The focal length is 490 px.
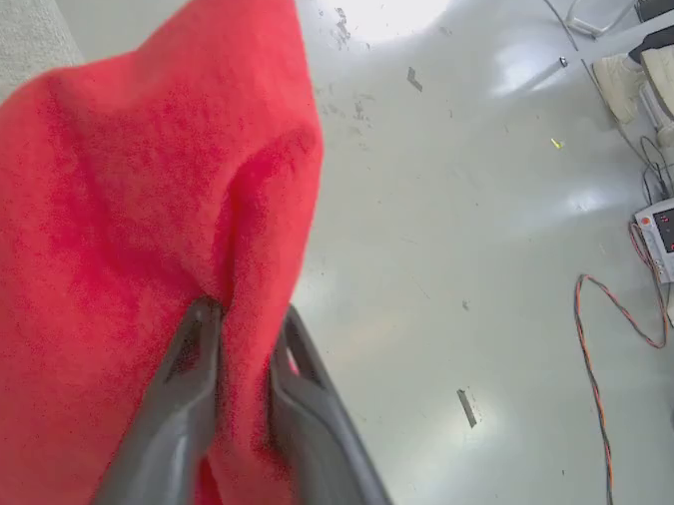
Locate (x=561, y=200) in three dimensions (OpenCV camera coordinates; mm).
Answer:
(551, -131, 1392)

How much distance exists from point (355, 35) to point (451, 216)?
1.339 feet

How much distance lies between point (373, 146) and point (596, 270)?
2.543 ft

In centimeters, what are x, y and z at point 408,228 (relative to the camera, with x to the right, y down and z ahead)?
(12.6, -4.4, 95.5)

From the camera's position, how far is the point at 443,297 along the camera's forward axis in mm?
968

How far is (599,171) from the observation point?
1.60m

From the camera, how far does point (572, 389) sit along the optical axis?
118.7 cm

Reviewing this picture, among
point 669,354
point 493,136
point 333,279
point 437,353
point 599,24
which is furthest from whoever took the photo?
point 599,24

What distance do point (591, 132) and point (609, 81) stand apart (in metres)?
0.28

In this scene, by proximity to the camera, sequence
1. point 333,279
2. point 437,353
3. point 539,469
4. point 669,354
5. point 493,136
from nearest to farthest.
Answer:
1. point 333,279
2. point 437,353
3. point 539,469
4. point 493,136
5. point 669,354

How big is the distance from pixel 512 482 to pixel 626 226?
96.9 cm

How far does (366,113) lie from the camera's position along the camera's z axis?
971 millimetres

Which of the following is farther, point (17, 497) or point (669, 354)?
point (669, 354)

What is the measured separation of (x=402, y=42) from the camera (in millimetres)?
1125

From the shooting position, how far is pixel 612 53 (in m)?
1.79

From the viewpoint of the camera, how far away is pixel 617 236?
1.56 m

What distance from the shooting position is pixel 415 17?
118.7 cm

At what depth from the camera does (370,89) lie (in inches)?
39.44

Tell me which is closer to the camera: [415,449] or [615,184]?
[415,449]

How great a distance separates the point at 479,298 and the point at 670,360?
34.36 inches

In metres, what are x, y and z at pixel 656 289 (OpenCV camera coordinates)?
(0.911, 0.111, 1.648)

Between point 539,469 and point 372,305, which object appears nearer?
point 372,305

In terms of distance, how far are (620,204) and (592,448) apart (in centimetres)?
77.1
